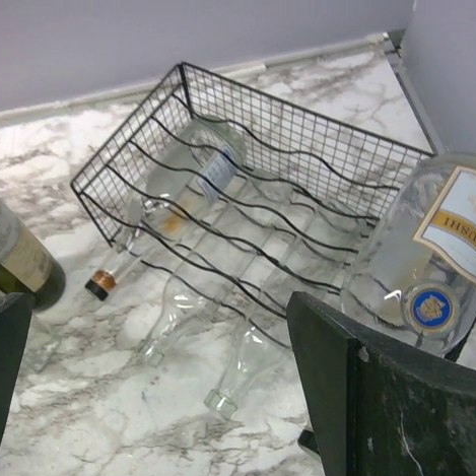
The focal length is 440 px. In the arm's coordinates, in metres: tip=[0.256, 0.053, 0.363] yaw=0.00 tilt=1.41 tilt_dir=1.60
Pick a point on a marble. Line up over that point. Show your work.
Marble: at (114, 425)
Going straight down, the gripper lands at: (234, 436)
Gap right in the picture: about -0.128 m
Gap up in the picture: about 0.014 m
Picture right, in the arm's axes = (cos(yaw), sin(yaw)) = (cos(0.00), sin(0.00)) = (1.000, 0.000)
Picture up, in the arm's axes = (-sin(yaw), cos(yaw)) = (0.000, 1.000)
Move = gap right * picture right + gap up * picture up = -0.128 * (1.000, 0.000) + 0.014 * (0.000, 1.000) = (-0.128, 0.014) m
New position = tip + move = (0.256, 0.053) + (-0.128, 0.014) = (0.128, 0.067) m
Distance to move = sqrt((-0.128)^2 + 0.014^2) = 0.129 m
Lined up before moving (within 0.02 m)? 0.129 >= 0.02, so no
